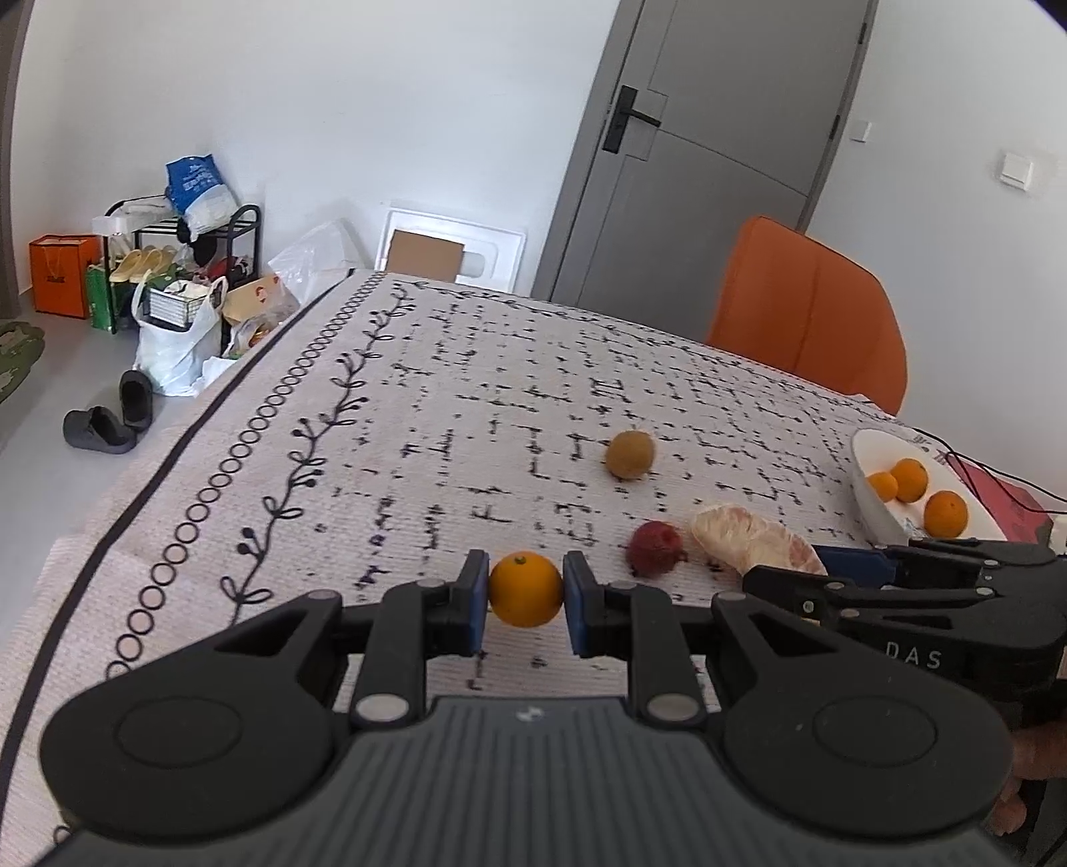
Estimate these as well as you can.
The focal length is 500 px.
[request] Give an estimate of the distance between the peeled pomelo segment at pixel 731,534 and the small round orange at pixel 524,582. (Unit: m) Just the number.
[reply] 0.127
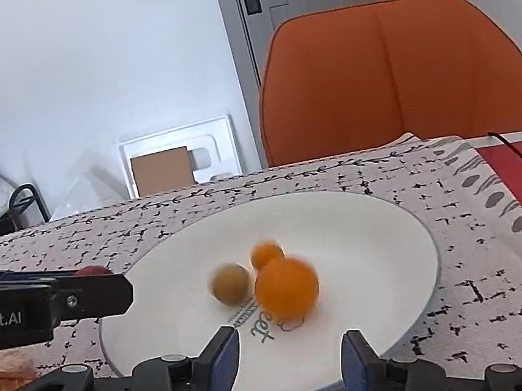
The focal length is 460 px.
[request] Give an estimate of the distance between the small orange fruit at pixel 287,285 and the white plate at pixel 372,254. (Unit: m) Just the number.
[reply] 0.069
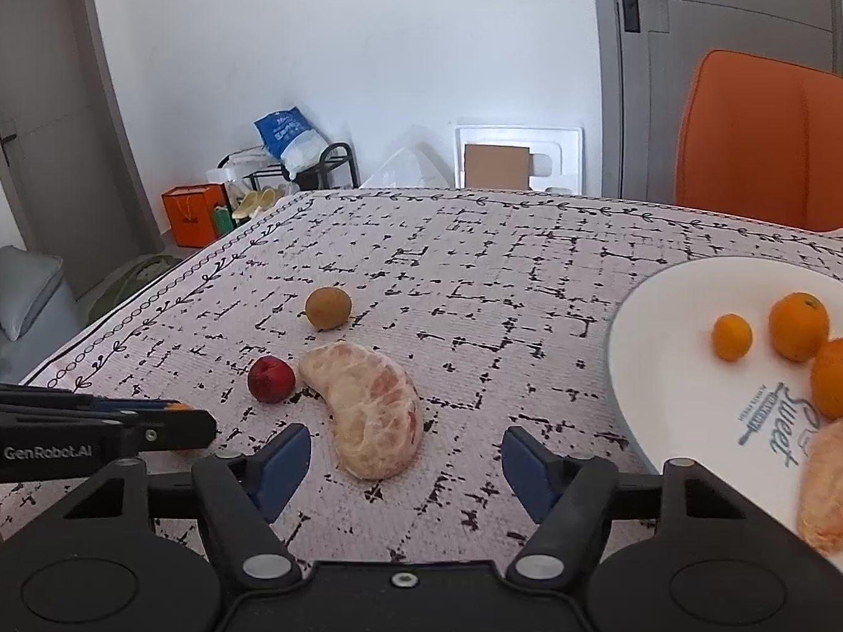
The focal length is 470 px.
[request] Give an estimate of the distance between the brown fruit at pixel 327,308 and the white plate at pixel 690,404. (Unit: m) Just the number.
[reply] 0.204
